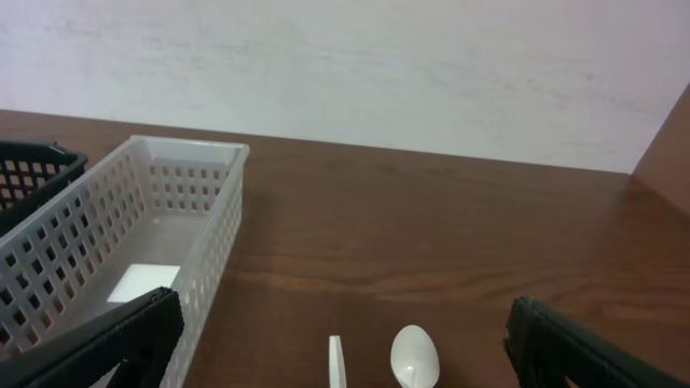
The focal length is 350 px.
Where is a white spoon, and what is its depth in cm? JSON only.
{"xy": [413, 351], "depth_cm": 27.5}
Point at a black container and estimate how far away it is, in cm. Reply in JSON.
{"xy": [41, 167], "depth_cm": 32.3}
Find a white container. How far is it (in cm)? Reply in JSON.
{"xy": [147, 211], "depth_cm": 38.5}
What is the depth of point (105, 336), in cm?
6.8
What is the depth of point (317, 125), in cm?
60.1
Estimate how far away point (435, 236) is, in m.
0.411
